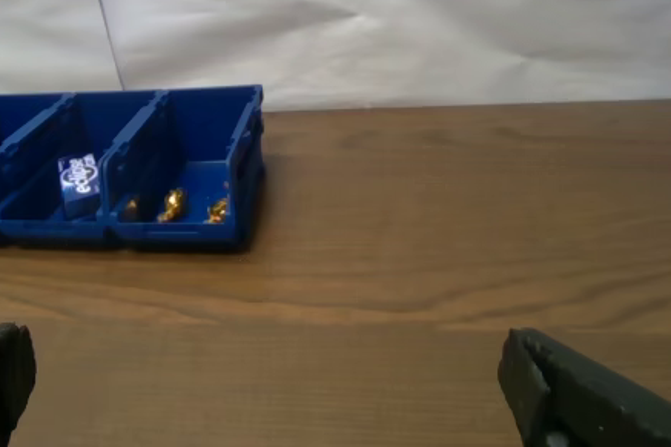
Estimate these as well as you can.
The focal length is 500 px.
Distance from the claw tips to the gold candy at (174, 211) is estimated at 34 cm.
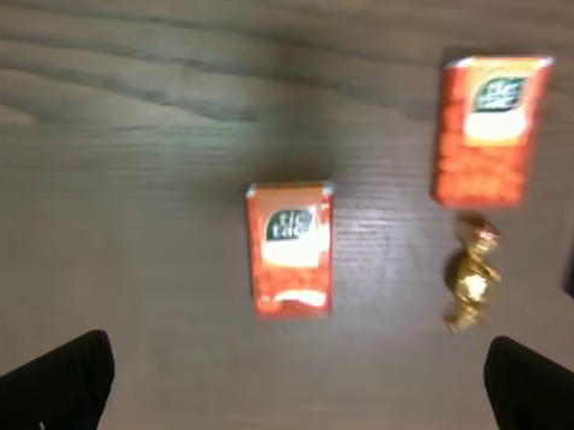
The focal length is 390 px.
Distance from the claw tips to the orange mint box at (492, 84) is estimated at 14 cm.
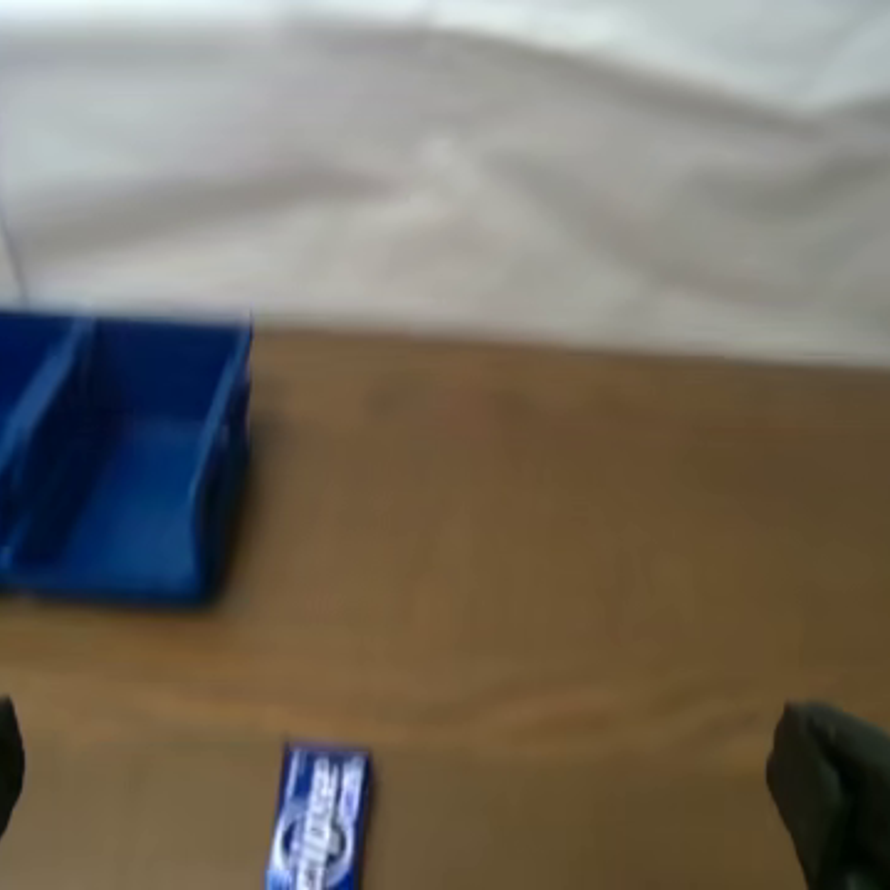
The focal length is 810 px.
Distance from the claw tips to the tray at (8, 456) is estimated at 34 cm.
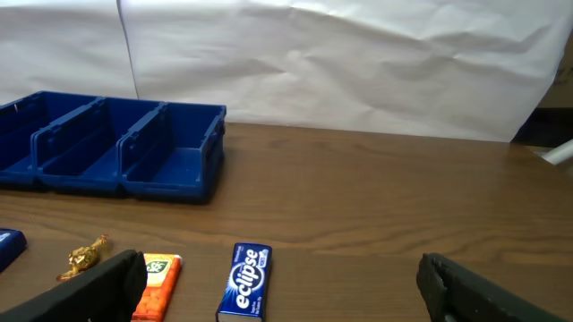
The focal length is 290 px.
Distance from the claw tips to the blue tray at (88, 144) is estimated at 43 cm.
